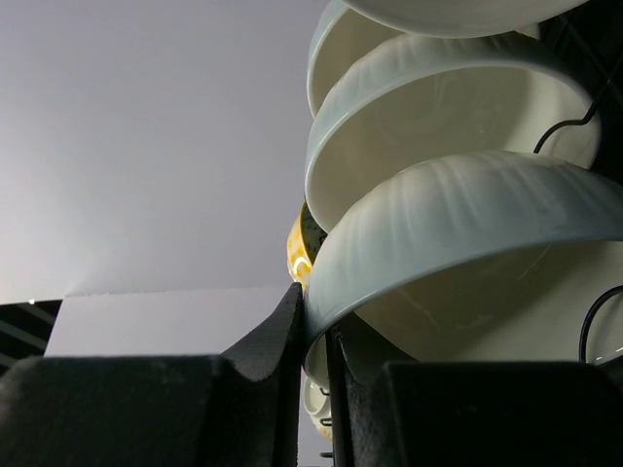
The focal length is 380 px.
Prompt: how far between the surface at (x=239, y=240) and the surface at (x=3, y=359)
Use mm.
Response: 2016 mm

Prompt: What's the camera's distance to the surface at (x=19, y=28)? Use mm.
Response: 406 mm

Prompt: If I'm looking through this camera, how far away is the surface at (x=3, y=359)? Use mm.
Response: 1969 mm

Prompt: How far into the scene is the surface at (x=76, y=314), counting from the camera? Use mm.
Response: 931 mm

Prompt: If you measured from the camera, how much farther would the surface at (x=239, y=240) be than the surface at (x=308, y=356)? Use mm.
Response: 641 mm

